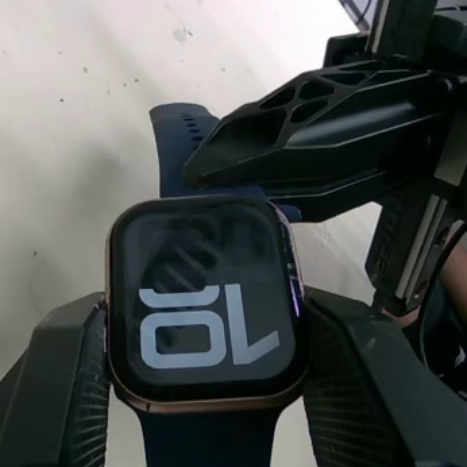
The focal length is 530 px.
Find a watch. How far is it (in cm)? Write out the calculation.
Position in the image: (207, 342)
Endpoints: (115, 390), (300, 390)
Size in the image = 300 - 115 = 185 px
Physical size ≈ 3.0 cm
Distance from the camera = focal length · physical size / size in the image = 530 · 3.0 / 185 = 8.6 cm
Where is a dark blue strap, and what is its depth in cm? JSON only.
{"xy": [209, 458], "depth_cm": 9.3}
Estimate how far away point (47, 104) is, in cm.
21.3
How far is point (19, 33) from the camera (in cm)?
21.7
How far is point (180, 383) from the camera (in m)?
0.09
